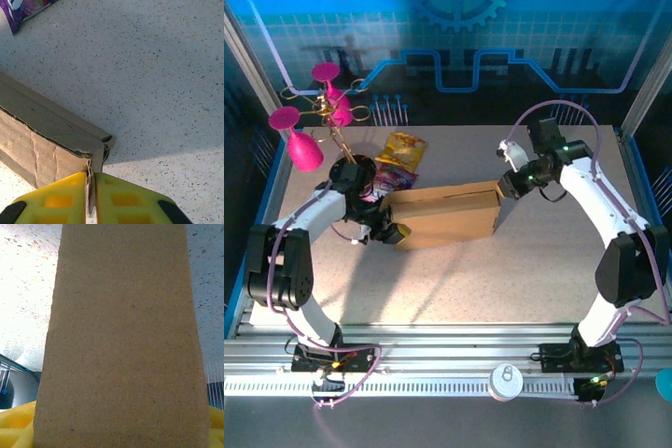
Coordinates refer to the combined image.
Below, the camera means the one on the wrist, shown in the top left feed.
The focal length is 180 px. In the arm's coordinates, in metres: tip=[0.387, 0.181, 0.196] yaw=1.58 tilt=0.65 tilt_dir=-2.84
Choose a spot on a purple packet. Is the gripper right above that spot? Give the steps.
Purple packet: at (24, 9)
Where the gripper would land: (116, 156)
Offset right in the image ≈ -0.150 m
Offset up in the image ≈ 0.254 m
Image right, in the arm's axes = (cos(yaw), sin(yaw)) = (cos(1.58), sin(1.58)) = (-0.009, 1.000)
Image up, in the arm's axes = (-sin(yaw), cos(yaw)) = (-1.000, -0.009)
Move = offset right * image right + offset up * image up = -0.150 * (-0.009, 1.000) + 0.254 * (-1.000, -0.009) = (-0.253, -0.152) m
Goal = tip + move = (0.387, 0.181) + (-0.253, -0.152) = (0.134, 0.029) m
Distance to move = sqrt((-0.253)^2 + (-0.152)^2) = 0.295 m
Lined up (within 0.02 m)? 0.295 >= 0.02, so no
